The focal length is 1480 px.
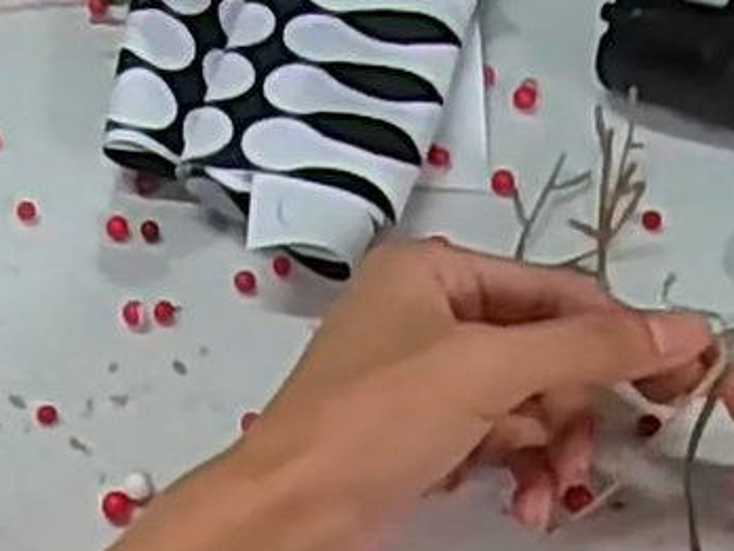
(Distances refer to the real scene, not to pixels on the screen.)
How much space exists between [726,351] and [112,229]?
19.6 cm

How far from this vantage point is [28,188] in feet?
1.601

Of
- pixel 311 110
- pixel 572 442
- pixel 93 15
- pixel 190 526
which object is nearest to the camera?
pixel 190 526

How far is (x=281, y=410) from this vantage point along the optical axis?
0.384 meters

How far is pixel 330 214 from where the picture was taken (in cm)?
46.1

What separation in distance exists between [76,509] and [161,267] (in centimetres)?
9.1

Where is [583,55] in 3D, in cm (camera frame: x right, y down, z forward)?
(7.9, -8.1, 55.2)

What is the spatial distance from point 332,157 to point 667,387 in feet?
0.419

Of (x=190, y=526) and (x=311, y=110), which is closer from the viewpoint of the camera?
(x=190, y=526)

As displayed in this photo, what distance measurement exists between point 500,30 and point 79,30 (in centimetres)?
15.8

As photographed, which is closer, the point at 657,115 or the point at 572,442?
the point at 572,442

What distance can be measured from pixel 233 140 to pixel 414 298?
4.37 inches

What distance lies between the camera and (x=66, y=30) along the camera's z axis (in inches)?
20.96

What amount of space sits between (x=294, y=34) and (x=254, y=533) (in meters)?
0.217

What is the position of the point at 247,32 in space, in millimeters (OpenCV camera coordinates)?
(-42, -86, 517)

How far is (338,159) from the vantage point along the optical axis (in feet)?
1.548

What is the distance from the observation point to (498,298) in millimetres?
416

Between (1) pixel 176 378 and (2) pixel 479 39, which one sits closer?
(1) pixel 176 378

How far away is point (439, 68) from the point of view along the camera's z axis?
20.28 inches

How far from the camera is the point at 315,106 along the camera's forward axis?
19.36 inches

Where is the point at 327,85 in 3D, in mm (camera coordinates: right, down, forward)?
(-13, -64, 499)

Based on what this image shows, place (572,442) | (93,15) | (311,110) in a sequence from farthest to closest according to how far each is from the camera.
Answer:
(93,15), (311,110), (572,442)

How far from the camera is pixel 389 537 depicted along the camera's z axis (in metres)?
0.423
